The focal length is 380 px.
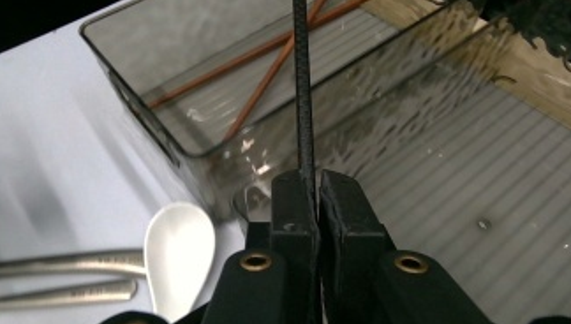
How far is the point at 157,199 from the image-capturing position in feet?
0.868

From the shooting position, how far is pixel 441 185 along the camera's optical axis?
260 millimetres

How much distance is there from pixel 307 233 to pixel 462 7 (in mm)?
260

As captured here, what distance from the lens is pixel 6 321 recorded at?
0.219m

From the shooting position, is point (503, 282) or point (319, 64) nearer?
point (503, 282)

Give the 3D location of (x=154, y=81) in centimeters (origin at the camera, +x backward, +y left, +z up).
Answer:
(-32.7, 11.3, 6.9)

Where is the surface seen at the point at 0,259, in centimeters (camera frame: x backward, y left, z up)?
(-24.2, 18.8, -6.4)

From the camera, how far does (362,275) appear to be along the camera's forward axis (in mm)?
74

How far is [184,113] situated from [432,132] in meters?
0.194

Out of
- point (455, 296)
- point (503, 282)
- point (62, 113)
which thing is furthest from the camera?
point (62, 113)

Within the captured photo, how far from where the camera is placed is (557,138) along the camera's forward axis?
0.279m

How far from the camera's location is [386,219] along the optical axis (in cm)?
24.7

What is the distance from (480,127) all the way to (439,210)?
8.2 centimetres

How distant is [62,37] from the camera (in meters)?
0.383

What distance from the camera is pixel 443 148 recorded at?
10.94 inches

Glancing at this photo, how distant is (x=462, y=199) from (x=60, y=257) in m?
0.261

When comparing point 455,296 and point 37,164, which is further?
point 37,164
